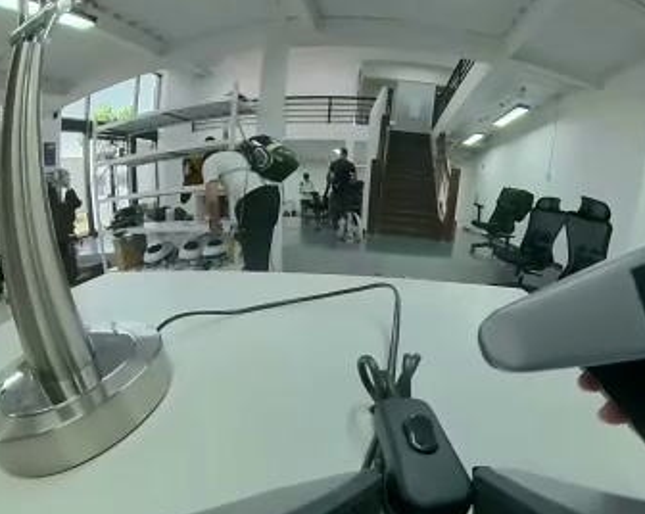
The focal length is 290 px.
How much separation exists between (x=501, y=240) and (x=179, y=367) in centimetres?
428.2

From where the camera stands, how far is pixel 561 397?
0.458ft

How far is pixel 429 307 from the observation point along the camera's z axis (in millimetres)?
326

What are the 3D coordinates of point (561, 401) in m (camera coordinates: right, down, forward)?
(0.162, 0.096, 0.136)

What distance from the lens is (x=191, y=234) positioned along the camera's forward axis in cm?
345.2

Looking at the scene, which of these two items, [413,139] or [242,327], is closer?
[242,327]

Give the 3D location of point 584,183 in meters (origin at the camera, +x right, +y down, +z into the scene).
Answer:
(2.892, -1.078, 2.529)

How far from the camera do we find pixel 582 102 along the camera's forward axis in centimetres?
259.7

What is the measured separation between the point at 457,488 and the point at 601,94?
4.214 meters

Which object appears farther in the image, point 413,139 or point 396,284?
point 413,139

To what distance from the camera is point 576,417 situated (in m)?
0.118

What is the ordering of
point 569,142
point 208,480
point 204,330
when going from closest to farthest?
1. point 208,480
2. point 204,330
3. point 569,142

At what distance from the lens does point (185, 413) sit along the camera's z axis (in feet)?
0.548

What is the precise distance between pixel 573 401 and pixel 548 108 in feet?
16.519

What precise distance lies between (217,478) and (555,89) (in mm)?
4873

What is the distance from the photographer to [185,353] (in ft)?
0.796

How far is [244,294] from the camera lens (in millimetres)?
392

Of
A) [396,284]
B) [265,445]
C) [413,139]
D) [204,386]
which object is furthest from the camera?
[413,139]

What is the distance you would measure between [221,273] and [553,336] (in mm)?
500

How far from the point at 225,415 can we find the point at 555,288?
0.184 metres

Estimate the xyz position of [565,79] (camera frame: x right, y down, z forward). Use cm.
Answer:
(248.8, -226.5, 245.1)

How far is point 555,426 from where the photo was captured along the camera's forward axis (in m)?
0.115

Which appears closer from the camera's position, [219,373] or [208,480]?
[208,480]
